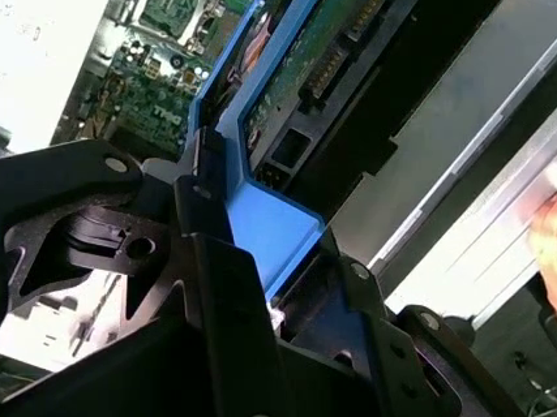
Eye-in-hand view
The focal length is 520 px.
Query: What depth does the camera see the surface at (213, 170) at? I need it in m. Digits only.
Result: 0.136
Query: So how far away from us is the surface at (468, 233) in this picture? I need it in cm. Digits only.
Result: 58.1
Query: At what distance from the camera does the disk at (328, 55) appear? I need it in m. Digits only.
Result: 0.124
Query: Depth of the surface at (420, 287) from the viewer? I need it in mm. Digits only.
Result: 609
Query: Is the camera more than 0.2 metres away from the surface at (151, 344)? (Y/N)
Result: N
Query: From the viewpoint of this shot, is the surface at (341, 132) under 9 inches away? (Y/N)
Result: Y
